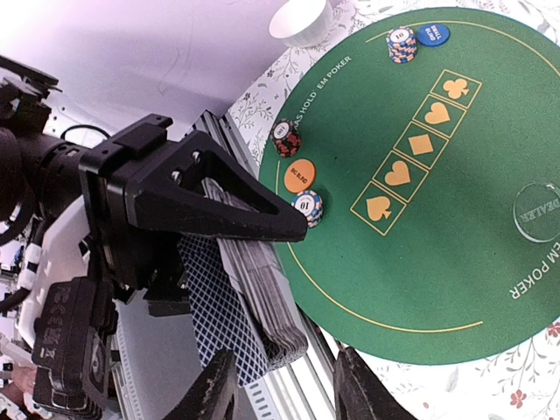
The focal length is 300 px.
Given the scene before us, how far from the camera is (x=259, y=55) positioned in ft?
1.880

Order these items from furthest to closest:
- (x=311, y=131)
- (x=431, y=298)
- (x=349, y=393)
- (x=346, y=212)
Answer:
(x=311, y=131) > (x=346, y=212) > (x=431, y=298) > (x=349, y=393)

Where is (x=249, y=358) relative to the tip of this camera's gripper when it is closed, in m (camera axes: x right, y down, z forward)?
(-0.015, 0.012, 0.024)

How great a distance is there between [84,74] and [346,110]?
1.600 ft

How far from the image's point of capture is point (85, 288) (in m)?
0.094

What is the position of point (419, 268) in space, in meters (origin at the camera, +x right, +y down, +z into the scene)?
(0.142, 0.062, 0.281)

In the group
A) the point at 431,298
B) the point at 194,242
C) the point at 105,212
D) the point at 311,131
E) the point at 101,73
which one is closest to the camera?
the point at 105,212

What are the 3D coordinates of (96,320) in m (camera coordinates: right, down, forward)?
(-0.068, 0.041, 0.090)

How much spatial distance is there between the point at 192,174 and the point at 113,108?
53.7 centimetres

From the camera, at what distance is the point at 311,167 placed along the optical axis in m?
0.398

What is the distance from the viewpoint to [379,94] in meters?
0.369

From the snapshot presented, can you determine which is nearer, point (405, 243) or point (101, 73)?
point (405, 243)

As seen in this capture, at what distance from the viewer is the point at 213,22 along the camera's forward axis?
0.484 metres

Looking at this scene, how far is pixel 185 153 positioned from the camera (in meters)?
0.135

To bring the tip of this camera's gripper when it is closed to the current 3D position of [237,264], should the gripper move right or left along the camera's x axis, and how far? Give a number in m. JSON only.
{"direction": "left", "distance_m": 0.019}

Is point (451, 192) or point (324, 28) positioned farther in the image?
point (324, 28)

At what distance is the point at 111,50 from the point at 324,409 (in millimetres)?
660

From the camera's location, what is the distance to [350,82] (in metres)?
0.403

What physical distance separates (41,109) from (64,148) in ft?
0.196

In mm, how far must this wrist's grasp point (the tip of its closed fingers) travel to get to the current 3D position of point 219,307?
51

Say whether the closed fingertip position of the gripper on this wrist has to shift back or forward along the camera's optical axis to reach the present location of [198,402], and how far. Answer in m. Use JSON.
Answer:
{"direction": "back", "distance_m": 0.032}

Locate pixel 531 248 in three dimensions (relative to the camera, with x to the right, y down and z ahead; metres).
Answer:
(0.239, 0.038, 0.214)

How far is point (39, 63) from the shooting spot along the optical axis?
0.385 meters

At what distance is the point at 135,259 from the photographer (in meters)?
0.133

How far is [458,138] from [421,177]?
0.063m

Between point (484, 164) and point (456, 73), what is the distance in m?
0.130
